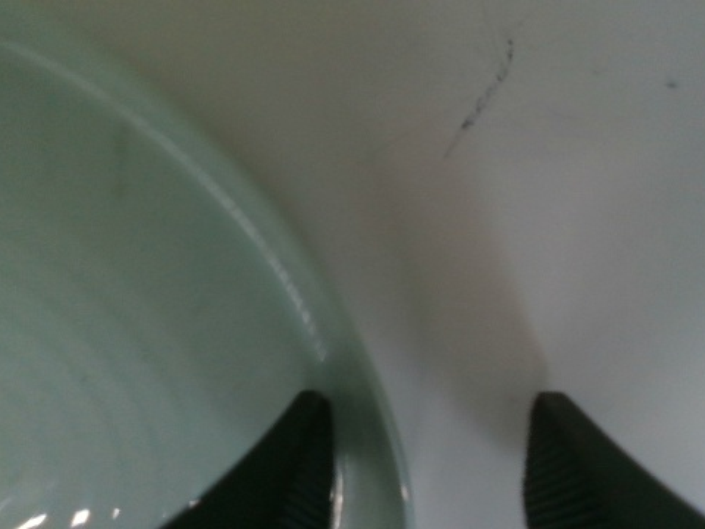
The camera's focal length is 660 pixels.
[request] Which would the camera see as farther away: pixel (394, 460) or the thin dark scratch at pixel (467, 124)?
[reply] pixel (394, 460)
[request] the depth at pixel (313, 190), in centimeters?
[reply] approx. 11.0 centimeters
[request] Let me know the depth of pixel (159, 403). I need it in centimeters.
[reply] approx. 12.4 centimeters
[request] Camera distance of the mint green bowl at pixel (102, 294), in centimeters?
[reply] approx. 11.7 centimeters
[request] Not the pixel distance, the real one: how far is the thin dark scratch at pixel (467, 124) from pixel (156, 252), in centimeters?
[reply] approx. 5.6 centimeters
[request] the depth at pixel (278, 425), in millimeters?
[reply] approx. 102 millimeters
